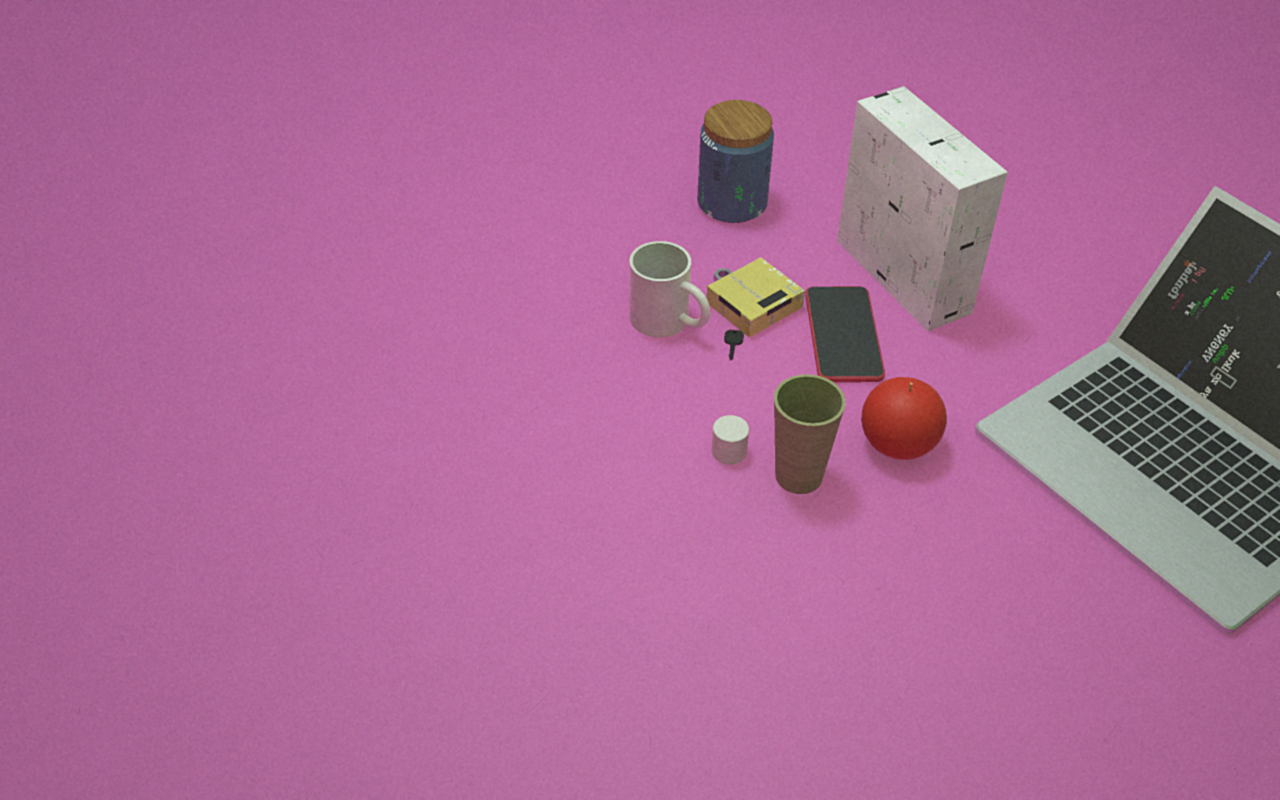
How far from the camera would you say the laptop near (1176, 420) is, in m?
1.38

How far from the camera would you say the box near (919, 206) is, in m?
1.42

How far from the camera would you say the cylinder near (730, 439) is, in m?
1.33

